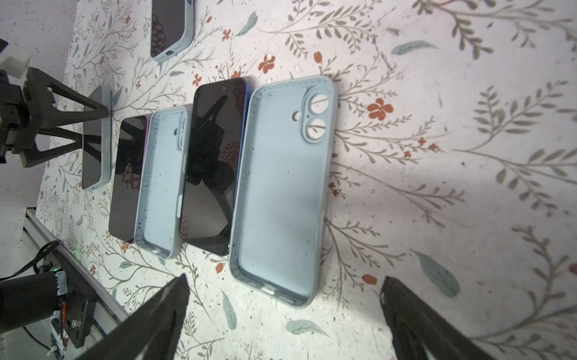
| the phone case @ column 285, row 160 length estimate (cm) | 16 |
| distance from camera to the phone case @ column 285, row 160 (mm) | 159 |
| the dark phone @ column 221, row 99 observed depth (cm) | 19 |
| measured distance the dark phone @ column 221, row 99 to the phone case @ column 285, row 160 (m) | 0.09 |
